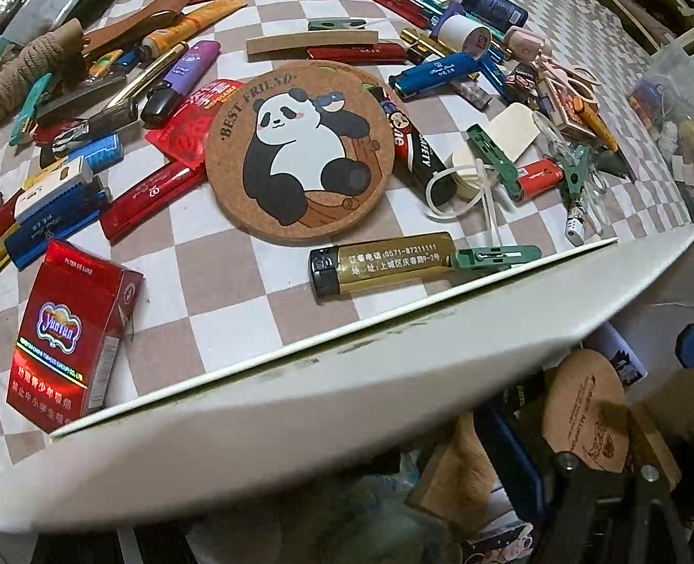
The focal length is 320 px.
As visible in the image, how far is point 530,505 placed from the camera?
5.7cm

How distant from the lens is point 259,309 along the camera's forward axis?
0.147 meters

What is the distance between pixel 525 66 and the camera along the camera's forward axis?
23.3 centimetres

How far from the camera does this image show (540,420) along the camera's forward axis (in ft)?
0.415

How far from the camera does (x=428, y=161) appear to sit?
16.8 cm

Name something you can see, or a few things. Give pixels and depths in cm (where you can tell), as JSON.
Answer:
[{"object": "red cigarette pack", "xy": [70, 337]}, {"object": "panda coaster", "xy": [299, 152], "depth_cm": 14.8}, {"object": "gold lighter", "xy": [382, 263], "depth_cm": 15.4}, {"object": "white zip tie", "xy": [466, 186]}, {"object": "box wall", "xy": [362, 395]}]

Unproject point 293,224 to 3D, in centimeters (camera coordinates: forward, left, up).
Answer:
(15.2, 2.6, 2.8)

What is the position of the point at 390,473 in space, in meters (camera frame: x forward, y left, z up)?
(0.107, -0.016, -0.073)

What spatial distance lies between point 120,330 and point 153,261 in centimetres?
3.9

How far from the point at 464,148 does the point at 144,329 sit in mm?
211

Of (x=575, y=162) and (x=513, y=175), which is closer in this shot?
(x=513, y=175)

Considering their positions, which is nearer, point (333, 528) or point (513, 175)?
point (333, 528)

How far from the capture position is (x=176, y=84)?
0.518ft

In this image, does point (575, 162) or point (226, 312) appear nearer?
point (226, 312)

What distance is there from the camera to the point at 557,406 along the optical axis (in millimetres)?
128

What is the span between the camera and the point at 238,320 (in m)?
0.143

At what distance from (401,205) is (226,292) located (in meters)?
0.105

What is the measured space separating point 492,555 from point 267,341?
154mm
